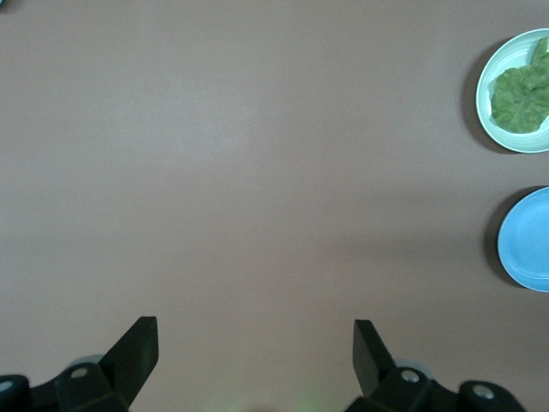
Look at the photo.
<question>The point at x=378, y=113 is how far from the point at x=269, y=318 (cm)?</question>
<answer>Around 44.8 cm.</answer>
<question>Check whether the distance from the camera to the point at x=318, y=129 is below 34 cm.</question>
<answer>No</answer>
<question>distance from camera to the point at x=355, y=281 (cm)?</question>
<answer>65.3 cm, roughly.</answer>
<question>Let me know whether the point at x=452, y=266 is farther from the camera than 100 cm.</question>
<answer>No</answer>
